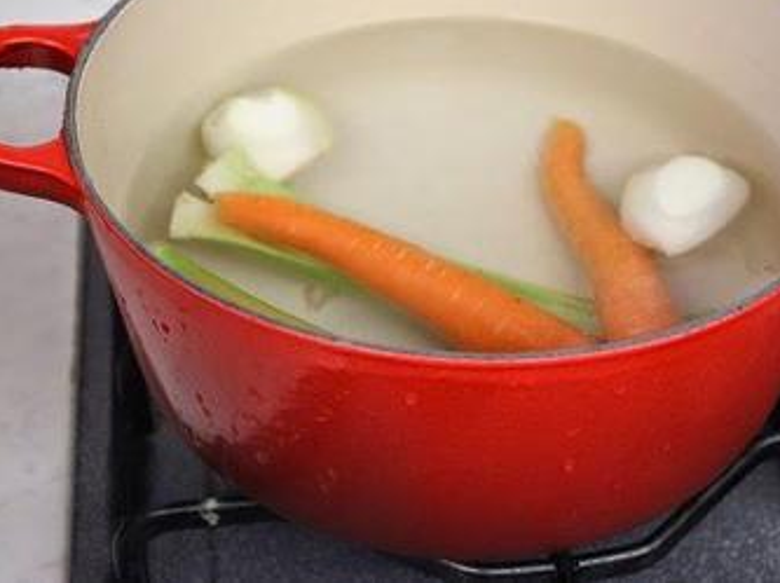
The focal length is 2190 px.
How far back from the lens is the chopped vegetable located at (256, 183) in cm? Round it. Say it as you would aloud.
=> seventy-nine centimetres
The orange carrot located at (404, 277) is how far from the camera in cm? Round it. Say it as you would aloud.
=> seventy-three centimetres
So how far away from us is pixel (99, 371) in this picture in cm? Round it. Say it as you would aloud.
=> eighty centimetres
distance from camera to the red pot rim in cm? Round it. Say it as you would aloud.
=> sixty-one centimetres
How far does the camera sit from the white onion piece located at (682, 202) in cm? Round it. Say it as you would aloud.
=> seventy-nine centimetres
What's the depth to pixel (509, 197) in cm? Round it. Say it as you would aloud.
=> eighty-two centimetres
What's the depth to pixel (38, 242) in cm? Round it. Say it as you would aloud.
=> eighty-seven centimetres
